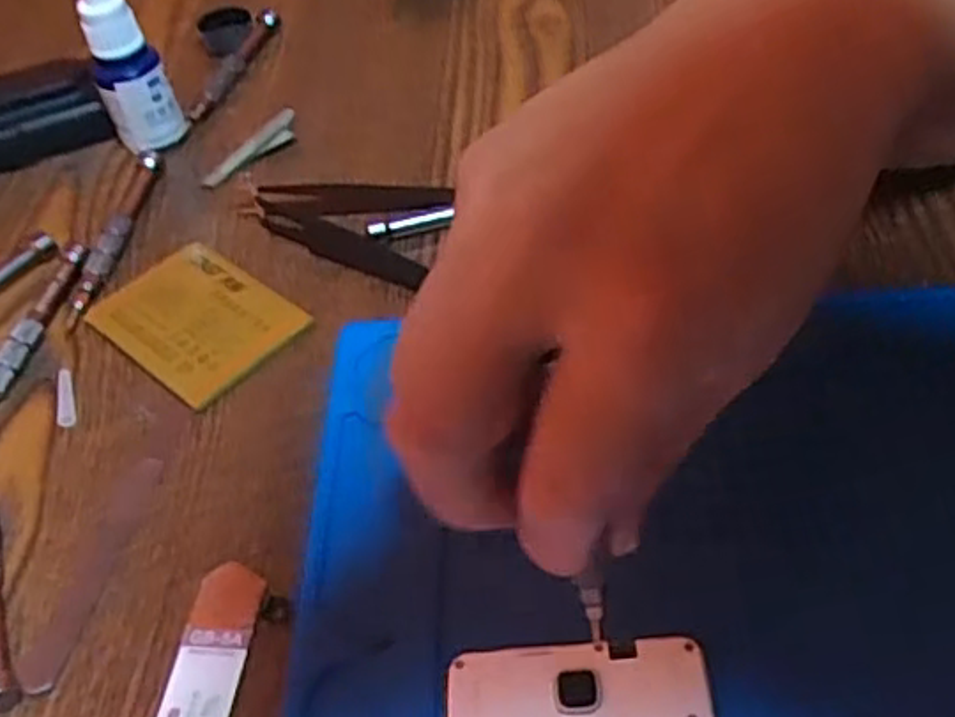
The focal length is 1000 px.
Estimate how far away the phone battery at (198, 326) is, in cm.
38.3
